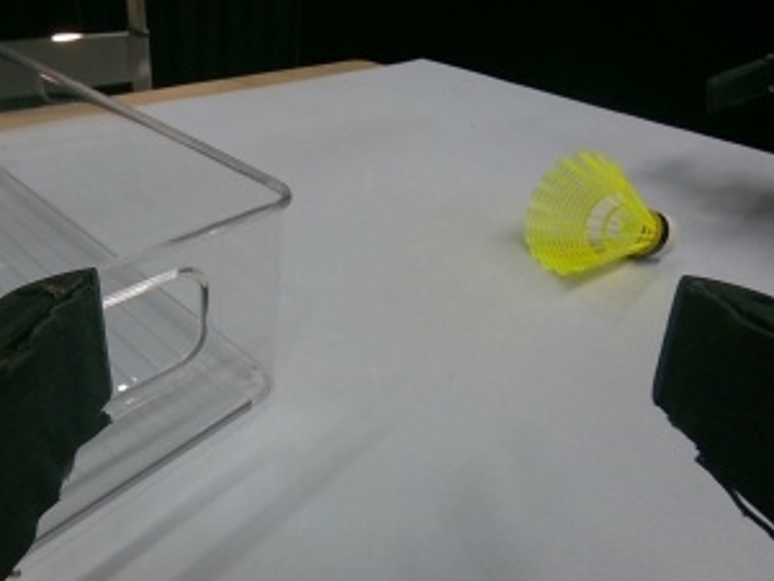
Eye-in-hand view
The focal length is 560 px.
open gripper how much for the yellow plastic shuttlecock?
59 mm
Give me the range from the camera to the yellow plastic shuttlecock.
292 mm
